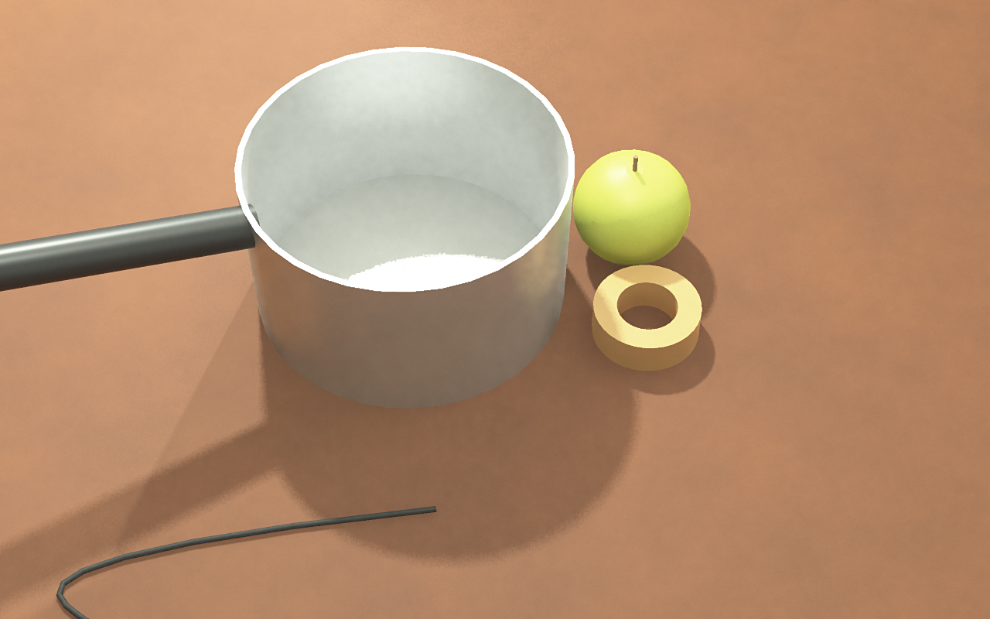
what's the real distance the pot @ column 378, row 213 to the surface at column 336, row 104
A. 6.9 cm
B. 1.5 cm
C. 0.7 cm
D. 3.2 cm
A
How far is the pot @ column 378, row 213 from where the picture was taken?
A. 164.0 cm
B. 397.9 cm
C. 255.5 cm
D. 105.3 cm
D
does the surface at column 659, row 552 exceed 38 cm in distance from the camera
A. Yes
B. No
A
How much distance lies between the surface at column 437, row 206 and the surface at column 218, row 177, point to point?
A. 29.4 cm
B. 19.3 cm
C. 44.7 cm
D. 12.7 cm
D
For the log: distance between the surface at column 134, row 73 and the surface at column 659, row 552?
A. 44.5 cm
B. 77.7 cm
A
